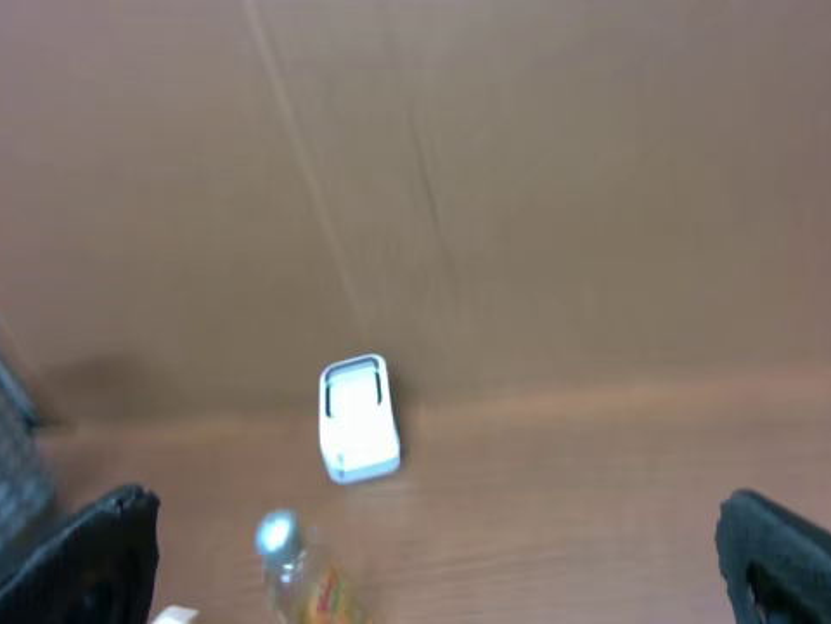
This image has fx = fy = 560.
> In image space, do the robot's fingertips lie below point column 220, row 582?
no
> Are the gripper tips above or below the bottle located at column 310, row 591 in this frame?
above
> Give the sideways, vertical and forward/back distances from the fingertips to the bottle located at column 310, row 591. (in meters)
left by 0.107 / down by 0.298 / forward by 0.222
